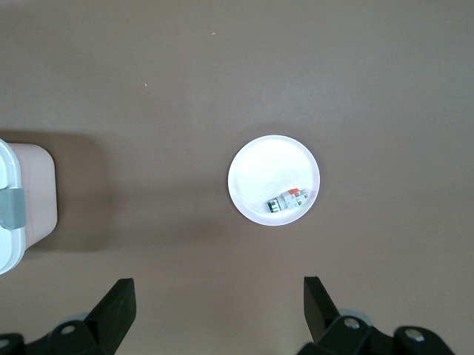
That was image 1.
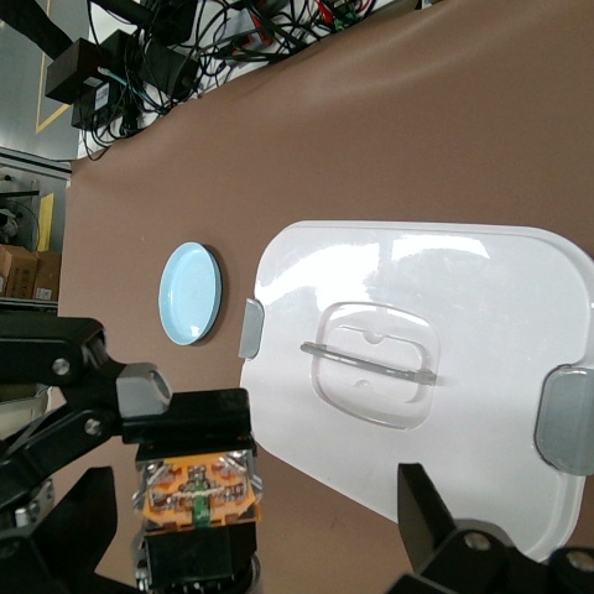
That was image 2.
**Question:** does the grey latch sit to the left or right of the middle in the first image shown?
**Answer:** Left.

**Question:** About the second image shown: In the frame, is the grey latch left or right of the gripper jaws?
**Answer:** Right.

